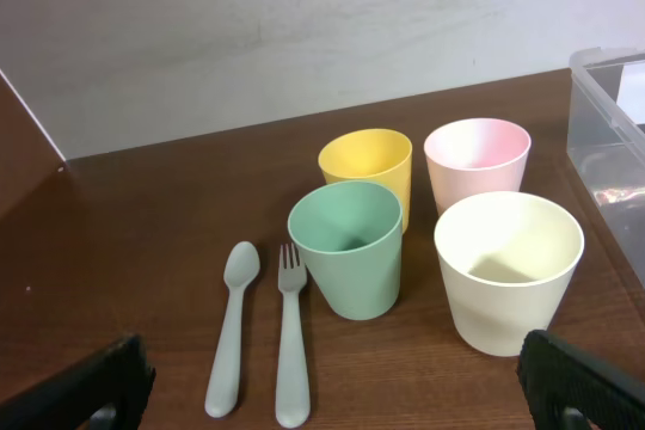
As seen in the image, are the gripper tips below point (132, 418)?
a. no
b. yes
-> a
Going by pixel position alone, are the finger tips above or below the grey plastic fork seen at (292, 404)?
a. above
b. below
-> a
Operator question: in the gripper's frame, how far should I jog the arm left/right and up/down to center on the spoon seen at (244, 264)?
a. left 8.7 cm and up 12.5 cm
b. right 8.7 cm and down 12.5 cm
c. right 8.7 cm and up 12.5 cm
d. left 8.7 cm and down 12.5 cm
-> d
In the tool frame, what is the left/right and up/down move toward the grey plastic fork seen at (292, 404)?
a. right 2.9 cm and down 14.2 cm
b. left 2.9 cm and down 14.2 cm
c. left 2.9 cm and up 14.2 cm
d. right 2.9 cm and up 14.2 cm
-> b
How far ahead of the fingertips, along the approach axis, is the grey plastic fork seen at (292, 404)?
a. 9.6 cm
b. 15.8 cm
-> a
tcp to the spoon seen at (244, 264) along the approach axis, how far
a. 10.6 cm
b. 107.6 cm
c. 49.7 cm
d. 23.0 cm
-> d
